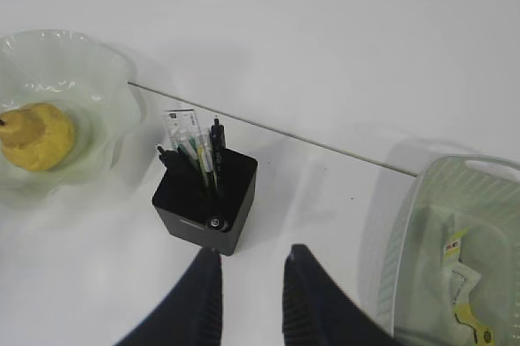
how far forward along the tool axis is the yellow pear at [35, 133] relative to the finger tips
32.5 cm ahead.
For the next grasp on the yellow pear at [35, 133], shift left or shift right?
The answer is left.
